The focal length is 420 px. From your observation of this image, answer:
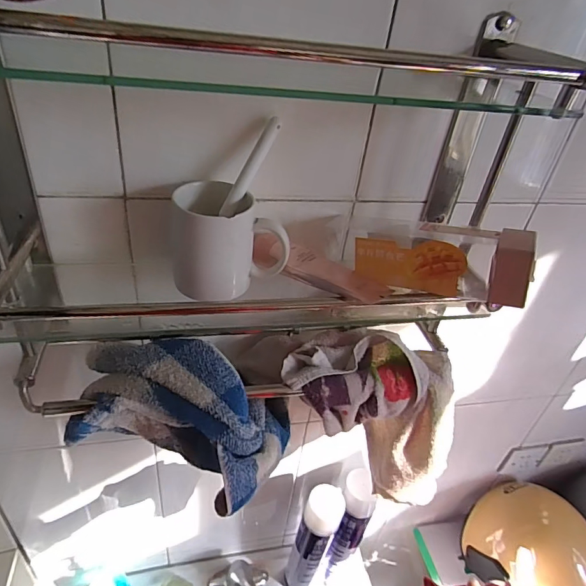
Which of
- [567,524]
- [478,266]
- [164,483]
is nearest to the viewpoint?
[478,266]

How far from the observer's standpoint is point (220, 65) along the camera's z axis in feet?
1.203

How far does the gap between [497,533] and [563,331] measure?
1.534 ft

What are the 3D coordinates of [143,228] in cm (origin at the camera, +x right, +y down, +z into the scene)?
(-16.2, -7.0, 44.3)

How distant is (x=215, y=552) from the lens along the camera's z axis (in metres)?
0.903

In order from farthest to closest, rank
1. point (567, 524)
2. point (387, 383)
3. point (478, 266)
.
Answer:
1. point (567, 524)
2. point (387, 383)
3. point (478, 266)

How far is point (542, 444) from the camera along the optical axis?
3.025 ft

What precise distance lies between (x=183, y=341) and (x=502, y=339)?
0.545m

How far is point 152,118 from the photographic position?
38.5cm

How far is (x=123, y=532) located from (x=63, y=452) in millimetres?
356

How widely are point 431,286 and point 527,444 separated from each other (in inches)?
27.47

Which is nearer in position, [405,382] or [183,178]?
[183,178]

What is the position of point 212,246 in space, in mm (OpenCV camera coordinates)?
(-76, -44, 386)

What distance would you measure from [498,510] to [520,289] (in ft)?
2.491

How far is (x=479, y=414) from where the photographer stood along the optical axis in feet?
3.006

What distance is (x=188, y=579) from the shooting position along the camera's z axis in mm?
880

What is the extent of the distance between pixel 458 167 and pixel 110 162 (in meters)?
0.376

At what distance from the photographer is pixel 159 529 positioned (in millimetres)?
856

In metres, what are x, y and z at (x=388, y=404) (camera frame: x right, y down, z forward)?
(0.114, 0.134, 0.511)

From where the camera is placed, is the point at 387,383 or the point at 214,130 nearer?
the point at 214,130

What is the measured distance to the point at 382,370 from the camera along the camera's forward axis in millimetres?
502

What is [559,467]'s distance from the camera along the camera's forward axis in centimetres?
98.6

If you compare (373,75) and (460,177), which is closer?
(373,75)
